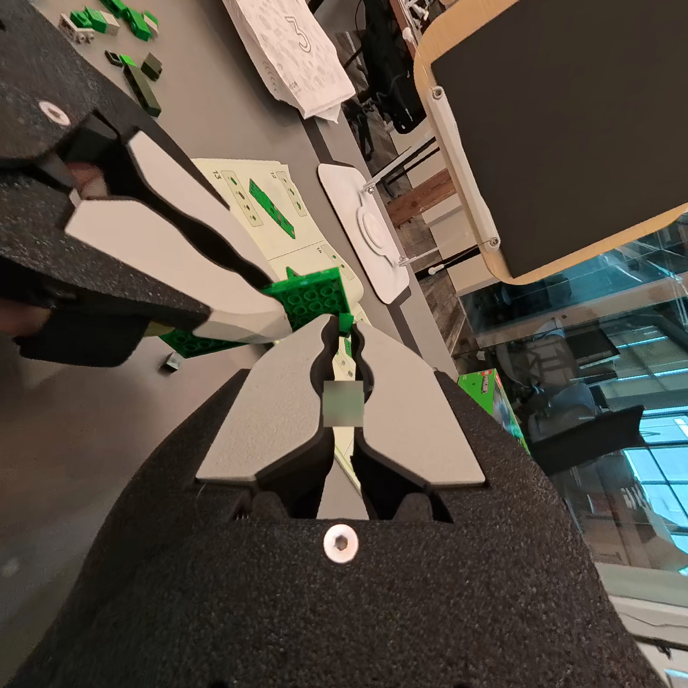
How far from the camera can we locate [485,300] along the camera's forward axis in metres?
3.727

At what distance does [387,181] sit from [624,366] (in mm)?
4824

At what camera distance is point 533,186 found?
363 millimetres

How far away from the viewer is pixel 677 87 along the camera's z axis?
315 mm

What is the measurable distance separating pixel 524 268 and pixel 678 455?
5.733 m

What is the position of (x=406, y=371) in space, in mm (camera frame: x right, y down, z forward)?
(20, 9, 94)

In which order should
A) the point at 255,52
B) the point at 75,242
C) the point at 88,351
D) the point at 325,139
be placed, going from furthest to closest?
the point at 325,139
the point at 255,52
the point at 88,351
the point at 75,242

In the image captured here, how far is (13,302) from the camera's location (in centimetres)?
7.7

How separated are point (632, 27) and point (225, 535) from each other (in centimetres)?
55.9

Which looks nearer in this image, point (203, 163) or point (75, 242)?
point (75, 242)

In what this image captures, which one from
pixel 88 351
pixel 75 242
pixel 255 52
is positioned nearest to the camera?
pixel 75 242

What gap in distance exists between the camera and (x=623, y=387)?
4.517 metres

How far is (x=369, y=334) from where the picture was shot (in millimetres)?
112

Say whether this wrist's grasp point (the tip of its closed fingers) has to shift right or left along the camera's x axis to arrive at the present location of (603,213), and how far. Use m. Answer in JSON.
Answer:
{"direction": "right", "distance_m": 0.322}

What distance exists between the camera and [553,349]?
327.3cm

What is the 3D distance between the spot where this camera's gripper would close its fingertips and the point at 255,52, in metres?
0.371

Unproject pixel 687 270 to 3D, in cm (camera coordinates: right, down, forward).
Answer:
(342.2, -72.9, 287.3)

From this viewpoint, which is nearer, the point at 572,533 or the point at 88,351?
the point at 572,533

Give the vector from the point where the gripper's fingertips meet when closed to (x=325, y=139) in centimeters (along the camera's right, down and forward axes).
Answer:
(-3.0, -31.4, 31.3)

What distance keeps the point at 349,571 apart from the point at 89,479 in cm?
15.9

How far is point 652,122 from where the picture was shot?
327 millimetres

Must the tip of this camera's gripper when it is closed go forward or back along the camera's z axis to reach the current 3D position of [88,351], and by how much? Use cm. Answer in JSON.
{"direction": "back", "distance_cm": 5.0}

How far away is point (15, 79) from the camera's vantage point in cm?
7.1

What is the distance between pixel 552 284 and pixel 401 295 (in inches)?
148.46

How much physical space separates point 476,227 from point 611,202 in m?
0.155

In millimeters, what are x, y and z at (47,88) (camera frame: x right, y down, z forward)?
(-79, -68, 77)
